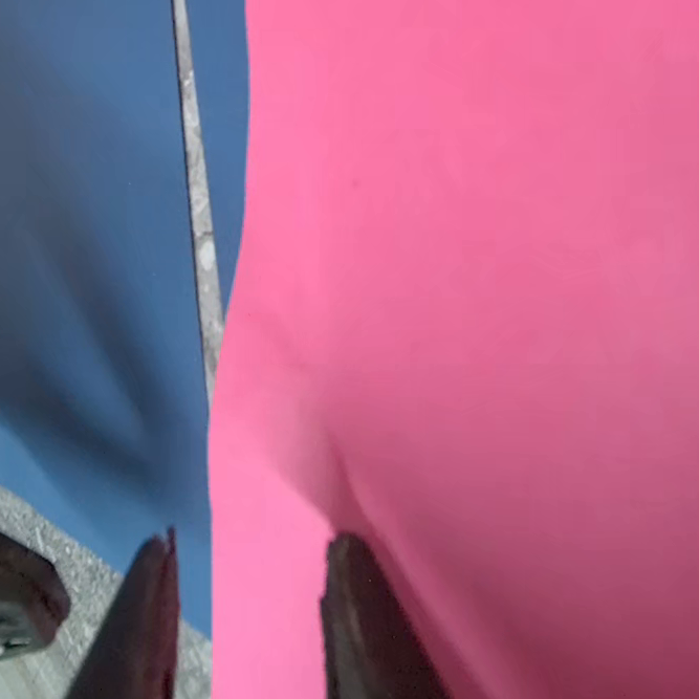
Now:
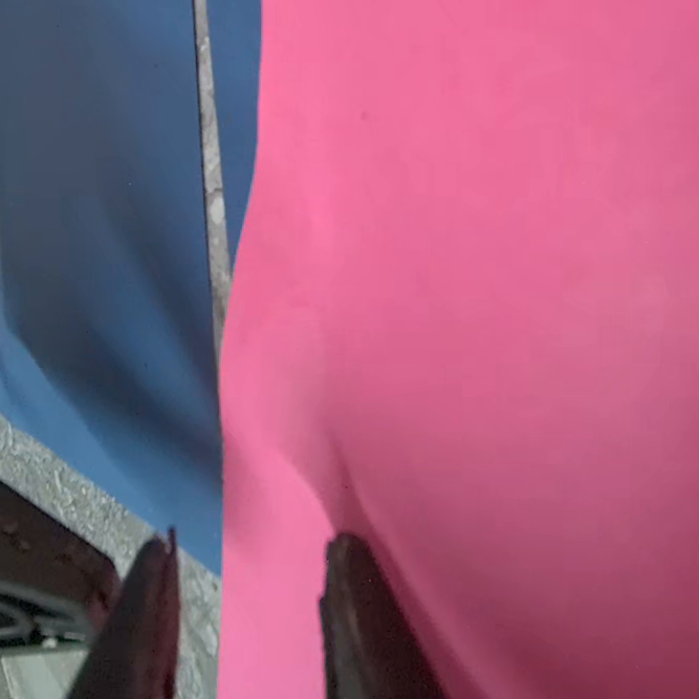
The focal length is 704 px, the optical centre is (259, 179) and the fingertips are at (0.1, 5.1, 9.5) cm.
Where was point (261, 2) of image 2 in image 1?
[253, 35]
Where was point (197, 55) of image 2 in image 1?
[180, 90]
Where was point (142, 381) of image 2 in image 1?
[86, 416]
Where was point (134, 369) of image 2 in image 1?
[78, 404]
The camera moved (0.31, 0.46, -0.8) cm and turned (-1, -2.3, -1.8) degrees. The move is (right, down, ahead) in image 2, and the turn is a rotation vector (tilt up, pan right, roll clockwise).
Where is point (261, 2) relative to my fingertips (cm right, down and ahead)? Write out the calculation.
Match in image 1: (253, 35)
Lens distortion: small
Corrected for the turn = (253, 35) rotated by (1, 2.3, 1.8) degrees = (286, 22)
Shift in x = 286 - 261 = 25 px
Pixels from centre = 286 - 259 = 27 px
Depth = (focal length · move right - pixels from centre · move ahead) / shift = (704 · 0.31 - 27 · (-0.8)) / 25 = (218.24 - (-21.6)) / 25 = 239.84 / 25 = 9.6 cm
Right of the camera = (x - centre x) · depth / focal length = (261 - 259) · 9.6 / 704 = 0.0 cm
Down from the camera = (y - centre y) · depth / focal length = (2 - 179) · 9.6 / 704 = -2.4 cm
From the fingertips = (right, down, depth) - fingertips = (0.0, -2.4, 9.6) - (0.1, 5.1, 9.5) = (-0.1, -7.5, 0.1) cm
Between the fingers? no
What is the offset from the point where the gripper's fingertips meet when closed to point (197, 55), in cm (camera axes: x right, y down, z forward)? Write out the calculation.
Match in image 1: (180, 90)
Lens distortion: small, but non-square pixels can throw off triangulation
Estimated depth ≈ 12.5 cm
Right of the camera = (x - centre x) · depth / focal length = (197 - 259) · 12.5 / 704 = -1.1 cm
Down from the camera = (y - centre y) · depth / focal length = (55 - 179) · 12.5 / 704 = -2.2 cm
From the fingertips = (right, down, depth) - fingertips = (-1.1, -2.2, 12.5) - (0.1, 5.1, 9.5) = (-1.2, -7.3, 3.0) cm
Between the fingers? no
